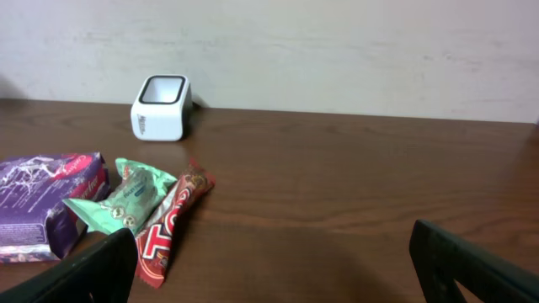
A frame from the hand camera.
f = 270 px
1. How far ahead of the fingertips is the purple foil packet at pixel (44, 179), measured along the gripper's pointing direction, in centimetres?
18.0 centimetres
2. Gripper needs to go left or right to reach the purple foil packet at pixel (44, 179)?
left
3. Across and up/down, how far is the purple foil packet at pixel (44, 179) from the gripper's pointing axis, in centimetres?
left 24.3 centimetres, then down 8.0 centimetres
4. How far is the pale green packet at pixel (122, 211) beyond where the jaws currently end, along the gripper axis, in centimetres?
15.6 centimetres
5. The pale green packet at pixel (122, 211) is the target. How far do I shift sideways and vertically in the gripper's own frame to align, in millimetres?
left 150 millimetres, then down 103 millimetres
